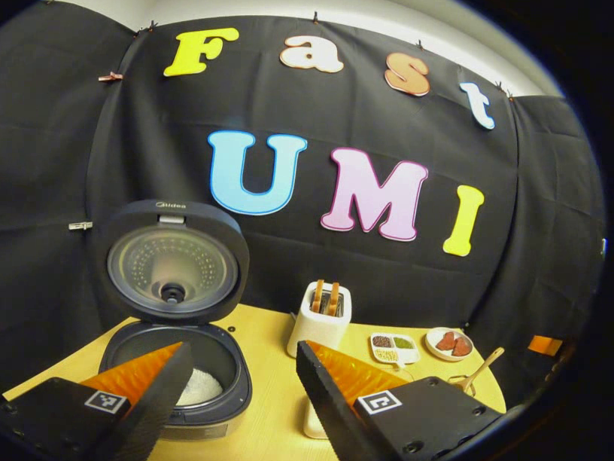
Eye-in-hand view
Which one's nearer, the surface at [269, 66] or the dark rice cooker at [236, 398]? the dark rice cooker at [236, 398]
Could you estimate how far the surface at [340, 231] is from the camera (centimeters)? 79.7 centimetres
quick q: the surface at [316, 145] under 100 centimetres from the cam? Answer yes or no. yes
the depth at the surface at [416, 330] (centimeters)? 76.4 centimetres
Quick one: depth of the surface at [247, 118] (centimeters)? 71.7 centimetres
